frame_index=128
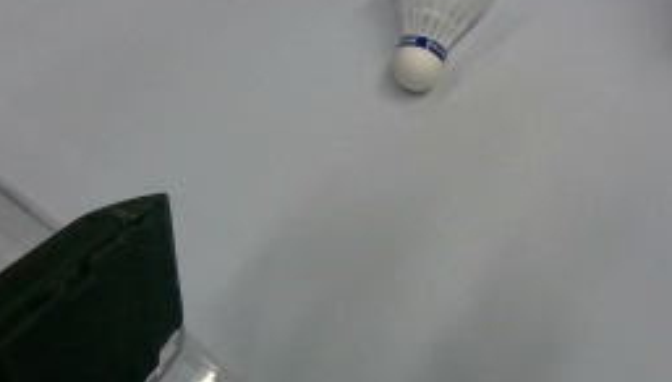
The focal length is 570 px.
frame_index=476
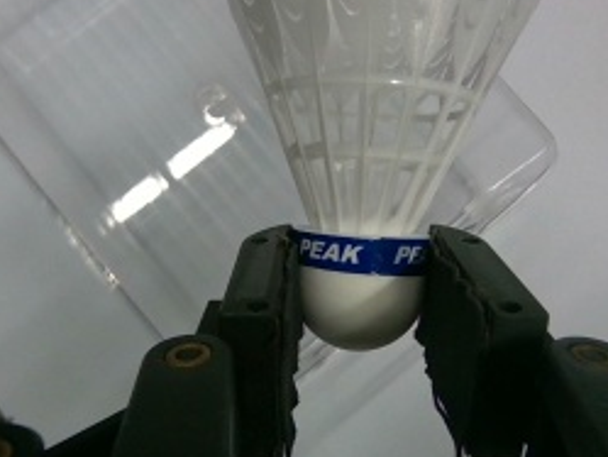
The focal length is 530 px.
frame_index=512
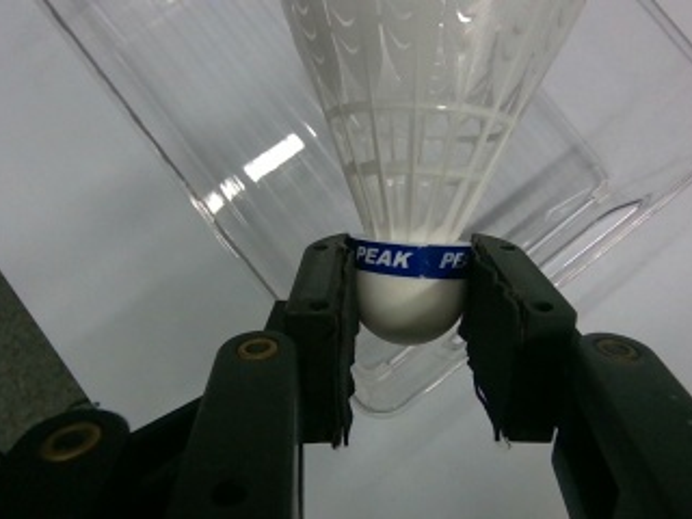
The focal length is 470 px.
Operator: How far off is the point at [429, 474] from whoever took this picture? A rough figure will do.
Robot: Approximately 207 mm
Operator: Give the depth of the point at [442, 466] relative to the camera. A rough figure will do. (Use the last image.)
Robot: Approximately 208 mm
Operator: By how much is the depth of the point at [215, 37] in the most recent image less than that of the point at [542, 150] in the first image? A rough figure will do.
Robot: 46 mm
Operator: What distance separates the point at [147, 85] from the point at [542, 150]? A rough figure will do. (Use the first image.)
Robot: Approximately 211 mm
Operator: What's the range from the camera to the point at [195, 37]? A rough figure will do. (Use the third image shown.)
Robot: Approximately 228 mm
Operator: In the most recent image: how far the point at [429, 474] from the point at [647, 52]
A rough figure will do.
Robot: Approximately 231 mm
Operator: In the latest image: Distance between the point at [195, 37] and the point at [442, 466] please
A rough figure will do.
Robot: Approximately 231 mm
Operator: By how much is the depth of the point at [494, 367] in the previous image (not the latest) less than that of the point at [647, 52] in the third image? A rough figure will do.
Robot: 158 mm
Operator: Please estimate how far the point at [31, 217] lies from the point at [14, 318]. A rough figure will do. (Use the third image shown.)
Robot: Approximately 726 mm
